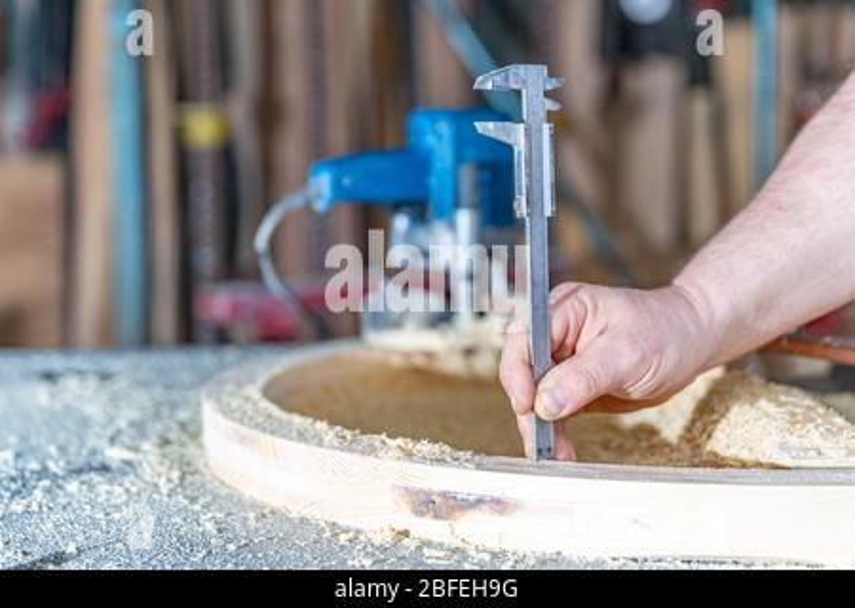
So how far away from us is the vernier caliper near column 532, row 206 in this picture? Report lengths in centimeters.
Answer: Somewhere near 111 centimeters.
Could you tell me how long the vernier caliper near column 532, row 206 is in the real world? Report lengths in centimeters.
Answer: About 23 centimeters, I think.
